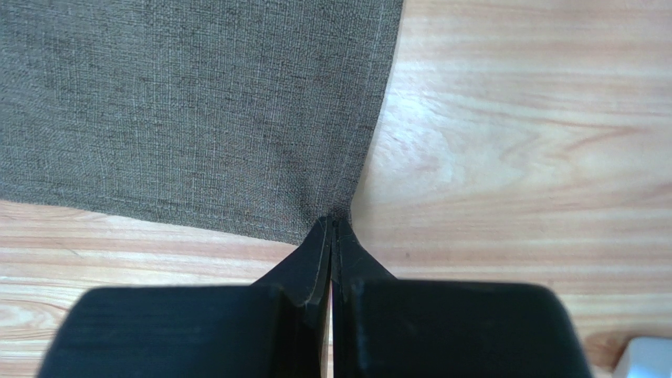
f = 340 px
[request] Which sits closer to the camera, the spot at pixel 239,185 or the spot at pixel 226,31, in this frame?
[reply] spot at pixel 226,31
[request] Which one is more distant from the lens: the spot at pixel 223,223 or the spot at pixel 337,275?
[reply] spot at pixel 223,223
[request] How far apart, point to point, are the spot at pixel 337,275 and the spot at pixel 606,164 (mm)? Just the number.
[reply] 132
